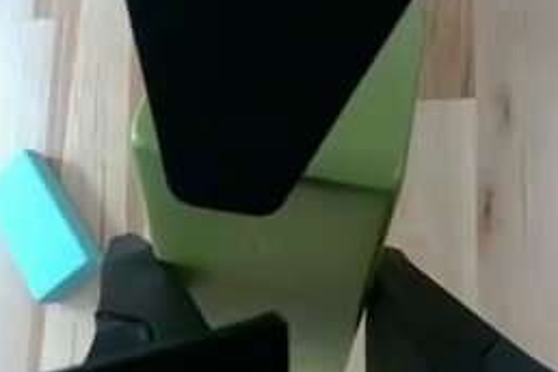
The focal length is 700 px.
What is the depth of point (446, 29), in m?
0.27
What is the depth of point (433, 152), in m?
0.26
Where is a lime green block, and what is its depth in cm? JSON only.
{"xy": [290, 262], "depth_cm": 8.7}
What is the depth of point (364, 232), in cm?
8.0
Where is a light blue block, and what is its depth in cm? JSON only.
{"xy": [55, 251], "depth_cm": 28.3}
